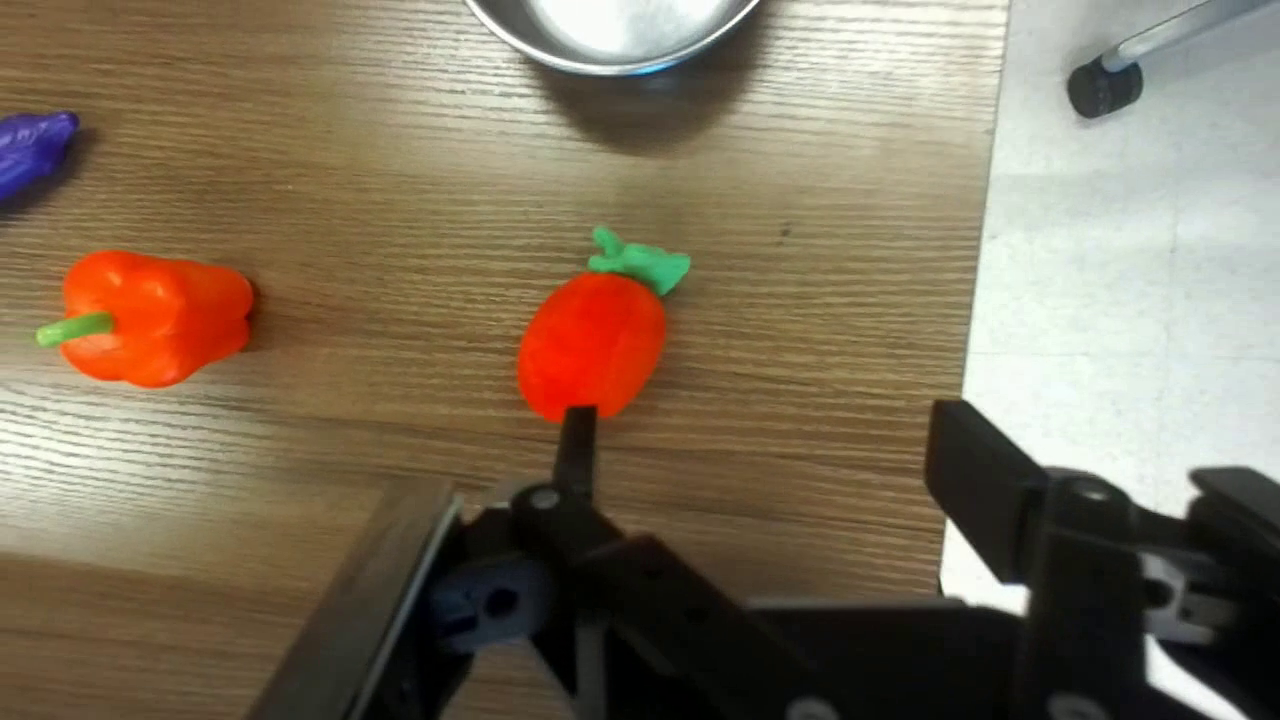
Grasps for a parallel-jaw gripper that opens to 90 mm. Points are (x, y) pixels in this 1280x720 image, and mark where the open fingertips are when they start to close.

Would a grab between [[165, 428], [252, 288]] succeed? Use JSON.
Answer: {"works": false, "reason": "slips"}

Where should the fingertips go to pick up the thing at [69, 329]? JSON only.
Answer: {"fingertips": [[101, 385], [191, 247]]}

